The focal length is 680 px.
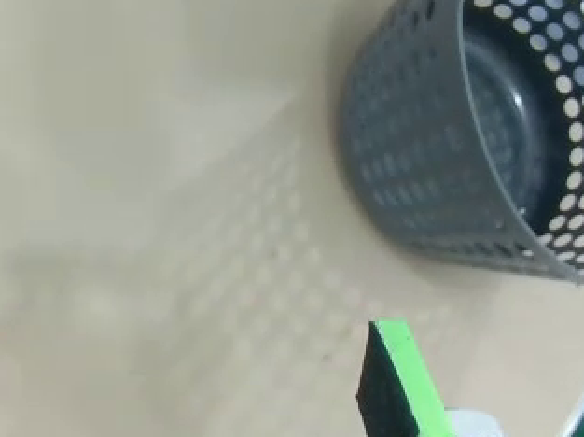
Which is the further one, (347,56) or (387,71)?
(347,56)

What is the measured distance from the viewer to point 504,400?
1.732 feet

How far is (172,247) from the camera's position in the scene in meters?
0.448

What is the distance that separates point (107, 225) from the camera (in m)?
0.434

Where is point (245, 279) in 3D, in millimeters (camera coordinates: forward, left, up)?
(463, 31, -42)

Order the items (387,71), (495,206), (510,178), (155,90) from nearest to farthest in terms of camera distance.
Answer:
(495,206)
(387,71)
(155,90)
(510,178)

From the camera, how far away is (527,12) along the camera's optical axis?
48.8cm

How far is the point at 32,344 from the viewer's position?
410mm

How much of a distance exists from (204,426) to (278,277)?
0.115 meters

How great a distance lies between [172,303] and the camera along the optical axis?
44.4 centimetres

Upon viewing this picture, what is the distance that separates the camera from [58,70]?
43.2 centimetres

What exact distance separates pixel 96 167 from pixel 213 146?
83 mm

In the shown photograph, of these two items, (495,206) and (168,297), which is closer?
(495,206)

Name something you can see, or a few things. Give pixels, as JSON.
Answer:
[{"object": "dark mesh basket", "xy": [549, 133]}]

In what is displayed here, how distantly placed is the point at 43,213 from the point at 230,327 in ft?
0.481

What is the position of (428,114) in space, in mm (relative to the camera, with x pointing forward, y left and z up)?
(344, -71, 52)

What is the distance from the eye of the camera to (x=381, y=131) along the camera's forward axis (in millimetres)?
410

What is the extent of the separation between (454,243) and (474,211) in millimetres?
74
